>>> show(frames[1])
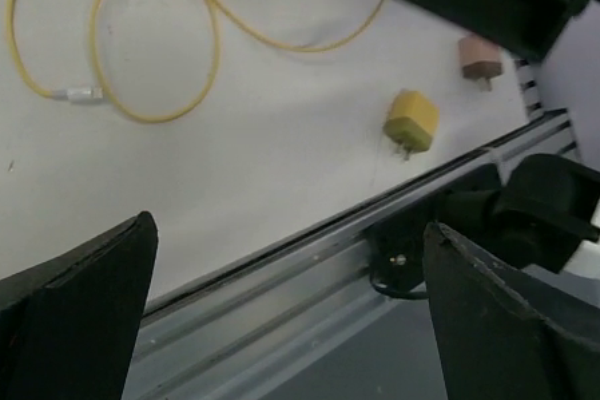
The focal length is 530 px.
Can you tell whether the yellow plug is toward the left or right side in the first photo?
right

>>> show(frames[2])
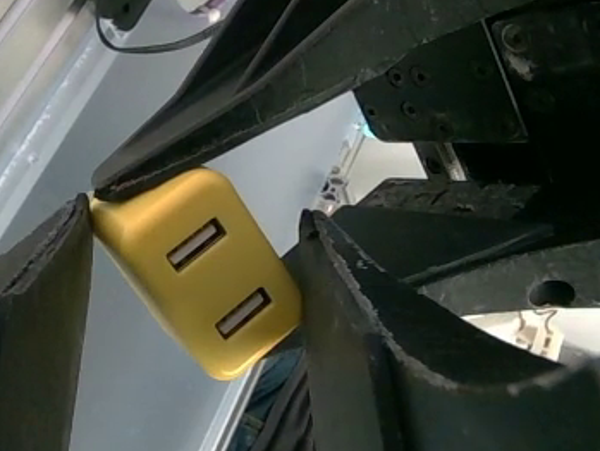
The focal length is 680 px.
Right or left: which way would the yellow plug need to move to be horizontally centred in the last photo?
right

